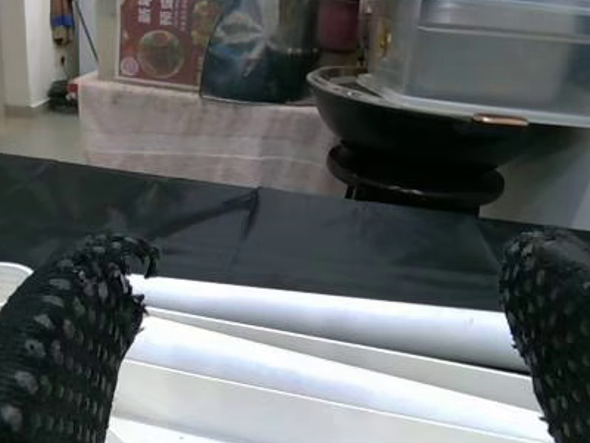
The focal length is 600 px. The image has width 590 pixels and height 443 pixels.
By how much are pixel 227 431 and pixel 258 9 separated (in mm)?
907

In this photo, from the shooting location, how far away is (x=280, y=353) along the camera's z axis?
1.011ft

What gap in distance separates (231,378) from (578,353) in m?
0.235

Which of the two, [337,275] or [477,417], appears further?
[337,275]

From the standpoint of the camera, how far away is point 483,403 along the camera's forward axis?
30.4cm

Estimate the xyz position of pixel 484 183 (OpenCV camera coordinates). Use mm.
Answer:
(267, -54, 862)

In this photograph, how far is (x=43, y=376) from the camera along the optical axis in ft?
0.209

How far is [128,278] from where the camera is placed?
0.089 meters

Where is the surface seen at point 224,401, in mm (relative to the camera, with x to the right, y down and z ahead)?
(-34, 87, 289)

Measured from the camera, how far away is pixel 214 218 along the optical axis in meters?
0.557

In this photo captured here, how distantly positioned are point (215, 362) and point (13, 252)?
0.756 feet

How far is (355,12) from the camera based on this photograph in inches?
45.16

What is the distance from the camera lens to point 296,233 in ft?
1.799

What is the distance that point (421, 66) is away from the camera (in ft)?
2.493

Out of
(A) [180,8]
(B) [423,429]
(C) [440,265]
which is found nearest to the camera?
(B) [423,429]

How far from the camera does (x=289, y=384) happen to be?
29.7cm

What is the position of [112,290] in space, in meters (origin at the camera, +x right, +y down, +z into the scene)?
(-0.026, 0.010, 0.084)

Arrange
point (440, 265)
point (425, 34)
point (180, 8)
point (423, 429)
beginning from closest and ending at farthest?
point (423, 429)
point (440, 265)
point (425, 34)
point (180, 8)

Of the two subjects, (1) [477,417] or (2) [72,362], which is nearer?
(2) [72,362]

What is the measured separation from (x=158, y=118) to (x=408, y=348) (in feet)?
2.784

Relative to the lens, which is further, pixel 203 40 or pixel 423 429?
pixel 203 40

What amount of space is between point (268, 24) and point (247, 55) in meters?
0.065

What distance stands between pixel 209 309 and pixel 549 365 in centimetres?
29.9
